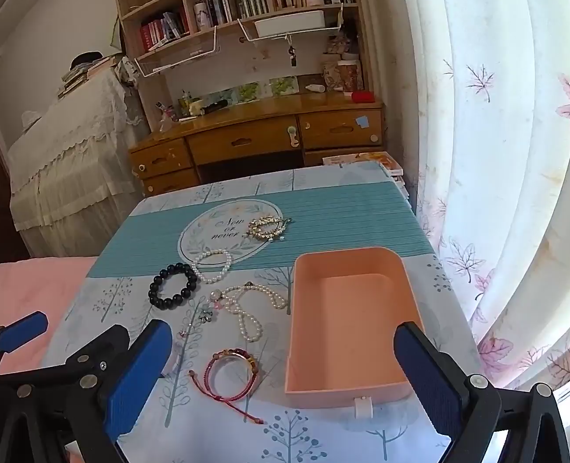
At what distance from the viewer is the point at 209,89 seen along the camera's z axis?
1426mm

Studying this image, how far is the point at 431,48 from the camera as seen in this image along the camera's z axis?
427 mm

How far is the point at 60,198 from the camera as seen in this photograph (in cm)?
120.4

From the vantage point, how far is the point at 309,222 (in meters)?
0.463

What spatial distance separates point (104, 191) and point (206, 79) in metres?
0.877

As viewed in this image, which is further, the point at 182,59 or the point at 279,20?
the point at 182,59

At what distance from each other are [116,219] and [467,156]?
151.4 cm

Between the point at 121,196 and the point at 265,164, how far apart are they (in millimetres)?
779

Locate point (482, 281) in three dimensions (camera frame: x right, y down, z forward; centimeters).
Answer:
(41.7, 9.6, 44.8)

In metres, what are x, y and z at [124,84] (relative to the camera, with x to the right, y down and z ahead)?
(-0.853, -0.812, 1.103)

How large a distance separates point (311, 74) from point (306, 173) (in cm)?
103.8

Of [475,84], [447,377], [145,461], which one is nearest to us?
[447,377]

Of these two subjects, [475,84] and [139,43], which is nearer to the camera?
[475,84]

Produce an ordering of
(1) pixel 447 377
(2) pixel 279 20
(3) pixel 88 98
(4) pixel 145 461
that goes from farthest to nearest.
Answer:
(3) pixel 88 98, (2) pixel 279 20, (4) pixel 145 461, (1) pixel 447 377

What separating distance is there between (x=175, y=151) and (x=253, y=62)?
71.2cm

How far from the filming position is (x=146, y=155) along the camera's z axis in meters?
1.137

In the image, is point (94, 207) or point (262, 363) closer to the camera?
point (262, 363)

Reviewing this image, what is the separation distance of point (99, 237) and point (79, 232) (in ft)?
0.572

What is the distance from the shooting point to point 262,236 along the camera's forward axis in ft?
1.449

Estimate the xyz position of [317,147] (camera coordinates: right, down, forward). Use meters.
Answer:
(0.130, -0.343, 1.056)

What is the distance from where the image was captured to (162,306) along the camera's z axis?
1.156 feet

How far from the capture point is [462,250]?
1.550ft

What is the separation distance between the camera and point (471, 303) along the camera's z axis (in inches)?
19.47
